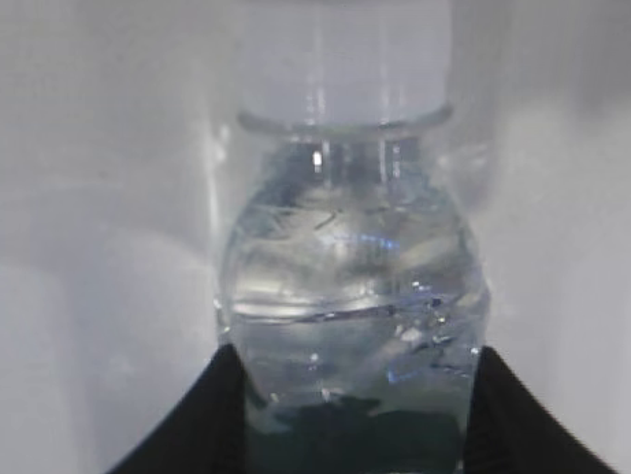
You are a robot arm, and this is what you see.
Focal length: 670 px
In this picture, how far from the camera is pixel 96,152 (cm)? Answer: 13.7 centimeters.
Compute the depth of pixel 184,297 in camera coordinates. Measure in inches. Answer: 5.9 inches.
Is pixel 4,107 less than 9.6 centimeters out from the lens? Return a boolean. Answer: False
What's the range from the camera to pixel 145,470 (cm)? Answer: 8.1 centimeters.
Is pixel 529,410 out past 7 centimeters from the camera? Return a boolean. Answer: True
